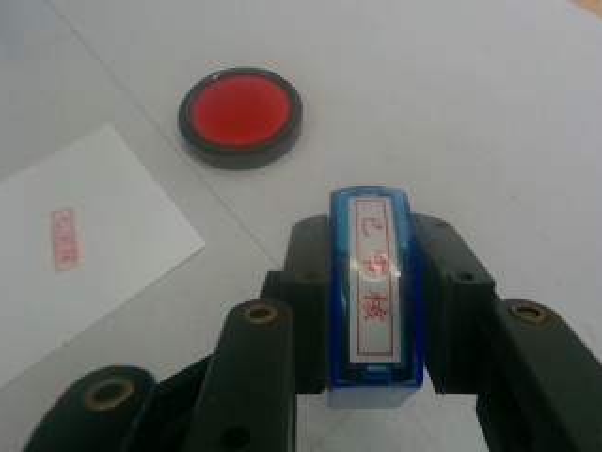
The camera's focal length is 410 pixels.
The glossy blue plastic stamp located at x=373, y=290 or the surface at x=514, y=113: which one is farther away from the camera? The farther one is the surface at x=514, y=113.
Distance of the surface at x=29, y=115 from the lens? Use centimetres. Approximately 25.6cm.
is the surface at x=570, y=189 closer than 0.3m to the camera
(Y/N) Y
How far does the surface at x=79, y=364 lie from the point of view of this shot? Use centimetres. I'd say 18.1cm.
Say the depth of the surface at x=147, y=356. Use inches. Maybe 7.1in.
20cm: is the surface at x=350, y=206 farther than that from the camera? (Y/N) N
